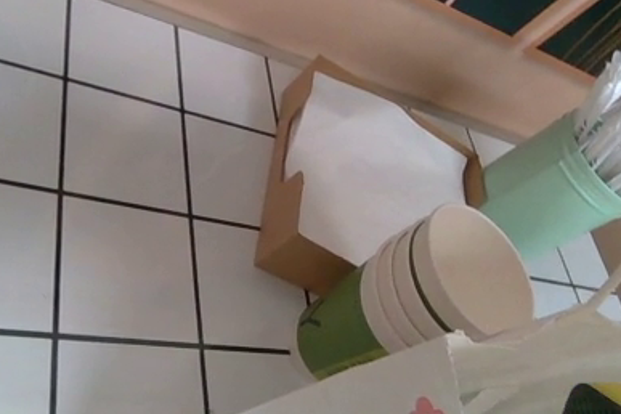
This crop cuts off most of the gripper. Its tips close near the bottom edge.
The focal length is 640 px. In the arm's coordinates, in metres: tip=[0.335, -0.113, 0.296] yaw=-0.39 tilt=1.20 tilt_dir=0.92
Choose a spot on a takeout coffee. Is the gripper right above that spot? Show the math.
Takeout coffee: pixel (353, 329)
Going straight down, the gripper lands: below the image
Gap right in the image ≈ 0.207 m
Gap up in the image ≈ 0.140 m
Image right, in the arm's axes = (cos(yaw), sin(yaw)) = (cos(-0.39), sin(-0.39)) = (0.925, -0.380)
Image up, in the arm's axes = (-sin(yaw), cos(yaw)) = (0.380, 0.925)
Move = gap right × image right + gap up × image up = 0.207 × (0.925, -0.380) + 0.140 × (0.380, 0.925) = (0.245, 0.051) m
Goal = tip + move = (0.335, -0.113) + (0.245, 0.051) = (0.580, -0.062) m
Length of the move = √(0.245² + 0.051²) = 0.250 m
Lined up (within 0.02 m)? 0.250 ≥ 0.02, so no
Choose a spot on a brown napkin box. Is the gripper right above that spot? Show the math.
Brown napkin box: pixel (289, 233)
Going straight down, the gripper lands: below the image
Gap right in the image ≈ 0.185 m
Gap up in the image ≈ 0.222 m
Image right, in the arm's axes = (cos(yaw), sin(yaw)) = (cos(-0.39), sin(-0.39)) = (0.925, -0.380)
Image up, in the arm's axes = (-sin(yaw), cos(yaw)) = (0.380, 0.925)
Move = gap right × image right + gap up × image up = 0.185 × (0.925, -0.380) + 0.222 × (0.380, 0.925) = (0.255, 0.135) m
Goal = tip + move = (0.335, -0.113) + (0.255, 0.135) = (0.590, 0.022) m
Length of the move = √(0.255² + 0.135²) = 0.289 m
Lined up (within 0.02 m)? 0.289 ≥ 0.02, so no
